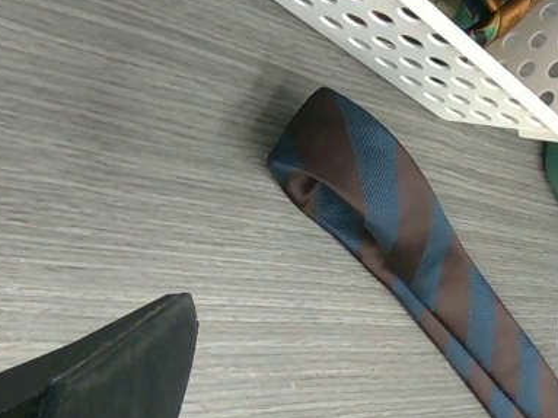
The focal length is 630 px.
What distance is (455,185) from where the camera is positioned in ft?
1.025

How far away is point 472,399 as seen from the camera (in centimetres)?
34.2

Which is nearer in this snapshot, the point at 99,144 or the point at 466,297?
the point at 99,144

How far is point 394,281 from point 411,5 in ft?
0.479

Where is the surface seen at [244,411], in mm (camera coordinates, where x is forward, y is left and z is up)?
(271, 14, -86)

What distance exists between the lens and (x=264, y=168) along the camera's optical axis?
259 mm

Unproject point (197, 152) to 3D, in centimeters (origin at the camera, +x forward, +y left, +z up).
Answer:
(24.5, 2.9, 2.1)

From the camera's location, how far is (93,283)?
23.4 cm

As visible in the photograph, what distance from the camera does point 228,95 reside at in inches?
9.75

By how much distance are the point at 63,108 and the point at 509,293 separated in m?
0.250

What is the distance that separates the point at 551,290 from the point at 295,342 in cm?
18.1

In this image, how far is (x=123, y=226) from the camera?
236 millimetres

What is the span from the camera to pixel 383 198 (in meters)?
0.241

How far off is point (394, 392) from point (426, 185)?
117 millimetres

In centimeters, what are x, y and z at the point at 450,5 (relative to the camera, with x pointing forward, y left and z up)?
(24.6, -6.9, 8.2)

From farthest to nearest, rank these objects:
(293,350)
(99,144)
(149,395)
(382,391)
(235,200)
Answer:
(382,391)
(293,350)
(235,200)
(99,144)
(149,395)

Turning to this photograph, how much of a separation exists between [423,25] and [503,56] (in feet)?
0.342

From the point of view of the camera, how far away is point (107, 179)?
0.232 meters

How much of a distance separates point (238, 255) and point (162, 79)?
0.073m

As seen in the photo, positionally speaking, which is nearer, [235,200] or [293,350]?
[235,200]

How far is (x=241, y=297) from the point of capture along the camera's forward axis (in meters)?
0.262

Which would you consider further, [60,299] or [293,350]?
[293,350]

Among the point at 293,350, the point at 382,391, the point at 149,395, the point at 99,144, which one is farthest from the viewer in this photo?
the point at 382,391
